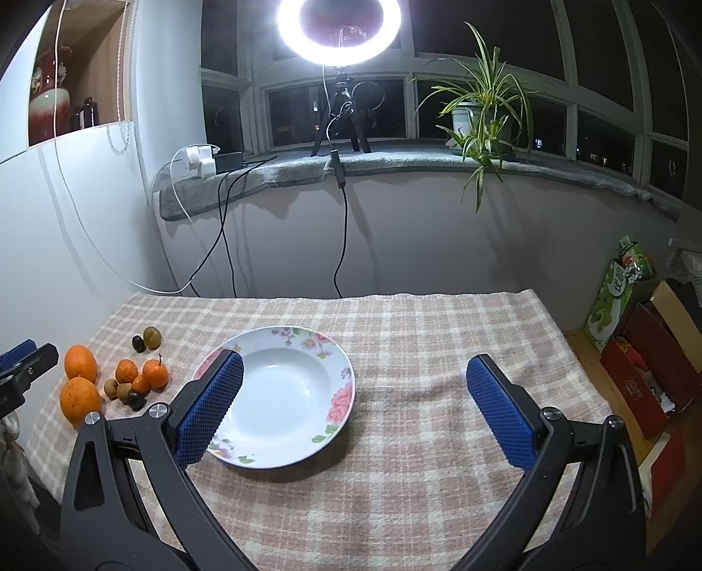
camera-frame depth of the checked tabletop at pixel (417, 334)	13.4 in
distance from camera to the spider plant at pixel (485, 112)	13.9 in
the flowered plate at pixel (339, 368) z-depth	10.5 in
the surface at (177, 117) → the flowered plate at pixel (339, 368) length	31.5 in
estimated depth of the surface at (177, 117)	21.9 in
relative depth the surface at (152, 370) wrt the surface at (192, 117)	-14.6 in
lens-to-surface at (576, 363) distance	9.6 in
